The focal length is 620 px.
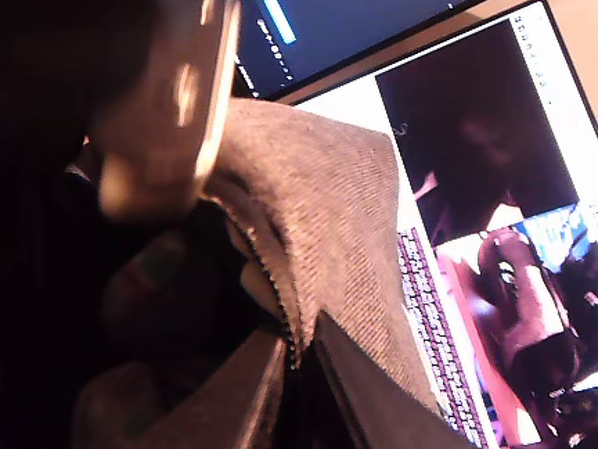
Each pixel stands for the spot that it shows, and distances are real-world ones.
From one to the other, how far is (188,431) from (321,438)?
0.04m

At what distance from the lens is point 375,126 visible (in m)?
0.61

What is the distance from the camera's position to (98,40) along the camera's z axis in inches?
4.37

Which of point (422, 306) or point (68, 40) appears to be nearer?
point (68, 40)

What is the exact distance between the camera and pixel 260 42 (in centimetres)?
61.6

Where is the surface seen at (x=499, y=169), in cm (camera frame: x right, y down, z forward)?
(18.2, -5.0, 57.4)

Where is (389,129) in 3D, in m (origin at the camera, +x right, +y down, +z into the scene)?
(0.088, -0.092, 0.605)

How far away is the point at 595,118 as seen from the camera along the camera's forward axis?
56.5 cm

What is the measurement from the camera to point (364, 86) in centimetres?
61.6

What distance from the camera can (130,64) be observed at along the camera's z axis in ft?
0.38

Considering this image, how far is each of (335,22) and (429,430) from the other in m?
0.55

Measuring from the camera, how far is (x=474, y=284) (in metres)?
0.57

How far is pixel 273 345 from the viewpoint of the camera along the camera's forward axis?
112 mm

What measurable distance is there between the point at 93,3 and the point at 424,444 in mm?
86

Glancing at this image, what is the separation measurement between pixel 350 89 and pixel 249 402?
1.821 ft

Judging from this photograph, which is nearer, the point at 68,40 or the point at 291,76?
the point at 68,40

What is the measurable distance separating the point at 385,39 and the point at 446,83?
7.2cm

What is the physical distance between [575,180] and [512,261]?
8.9 cm

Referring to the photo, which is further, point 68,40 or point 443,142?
point 443,142

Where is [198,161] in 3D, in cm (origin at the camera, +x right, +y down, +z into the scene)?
(-2.0, -1.3, 12.4)

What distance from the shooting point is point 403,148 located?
0.60 meters
